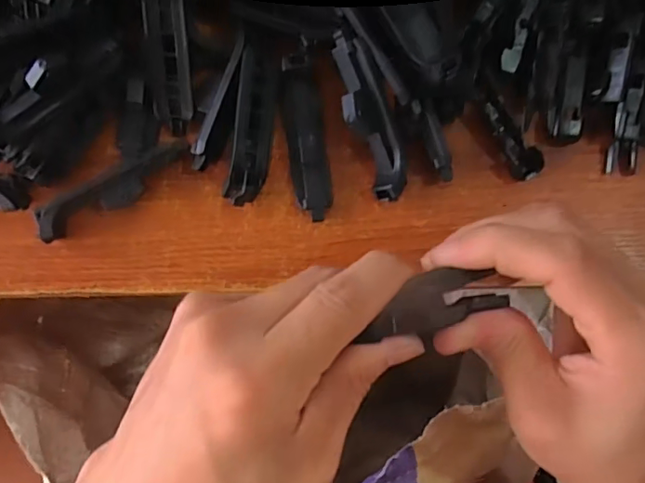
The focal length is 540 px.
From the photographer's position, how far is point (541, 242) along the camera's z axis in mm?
160

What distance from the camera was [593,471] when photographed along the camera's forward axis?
17.7 cm

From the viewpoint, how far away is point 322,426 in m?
0.165

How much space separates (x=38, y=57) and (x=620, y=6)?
10.18 inches

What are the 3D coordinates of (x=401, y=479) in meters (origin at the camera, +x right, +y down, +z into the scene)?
(0.043, 0.129, 0.290)

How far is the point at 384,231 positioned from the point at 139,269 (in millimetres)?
116

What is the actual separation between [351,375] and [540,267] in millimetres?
67

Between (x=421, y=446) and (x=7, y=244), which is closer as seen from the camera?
(x=7, y=244)

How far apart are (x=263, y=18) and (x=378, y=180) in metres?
0.091

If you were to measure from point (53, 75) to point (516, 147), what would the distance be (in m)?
0.211

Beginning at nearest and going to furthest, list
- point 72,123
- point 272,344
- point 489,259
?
point 272,344, point 489,259, point 72,123

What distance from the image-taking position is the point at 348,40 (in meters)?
0.232

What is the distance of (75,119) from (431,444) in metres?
0.242

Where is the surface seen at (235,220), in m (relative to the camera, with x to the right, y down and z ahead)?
(-0.041, -0.010, 0.254)

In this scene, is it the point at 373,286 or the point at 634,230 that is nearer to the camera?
the point at 373,286

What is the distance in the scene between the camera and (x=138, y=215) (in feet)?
0.829

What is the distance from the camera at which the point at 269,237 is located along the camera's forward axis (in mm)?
254

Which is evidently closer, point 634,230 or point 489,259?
point 489,259

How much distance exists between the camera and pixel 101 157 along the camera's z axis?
0.839 ft

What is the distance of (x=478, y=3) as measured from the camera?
245mm

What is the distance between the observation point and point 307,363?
0.487ft

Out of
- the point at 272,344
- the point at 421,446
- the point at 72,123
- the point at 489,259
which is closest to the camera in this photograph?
the point at 272,344

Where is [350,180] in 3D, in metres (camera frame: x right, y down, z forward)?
(0.014, -0.029, 0.258)
